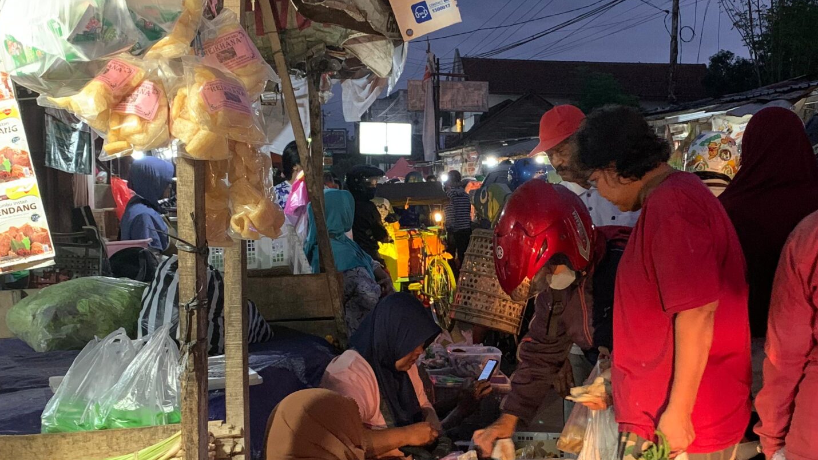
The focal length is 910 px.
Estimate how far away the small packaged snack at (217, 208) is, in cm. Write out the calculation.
Edges: (214, 160), (219, 246)
Real size ~ 24.9 cm
Apparent size = sqrt((219 - 214)**2 + (246 - 160)**2) = 86 px
Distance from the camera = focal length * real size / apparent size = 910 * 24.9 / 86 = 263.5 cm
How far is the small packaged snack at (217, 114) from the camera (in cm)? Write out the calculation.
Edges: (193, 56), (193, 158)
Real size ~ 26.5 cm
Apparent size = 158 - 56 = 102 px
Distance from the camera = focal length * real size / apparent size = 910 * 26.5 / 102 = 236.4 cm
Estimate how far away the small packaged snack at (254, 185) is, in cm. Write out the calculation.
Edges: (251, 144), (253, 239)
Real size ~ 28.1 cm
Apparent size = sqrt((253 - 251)**2 + (239 - 144)**2) = 95 px
Distance from the camera = focal length * real size / apparent size = 910 * 28.1 / 95 = 269.2 cm
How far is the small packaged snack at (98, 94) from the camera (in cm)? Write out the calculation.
Edges: (58, 106), (141, 60)
Real size ~ 23.8 cm
Apparent size = sqrt((141 - 58)**2 + (106 - 60)**2) = 95 px
Distance from the camera = focal length * real size / apparent size = 910 * 23.8 / 95 = 228.0 cm
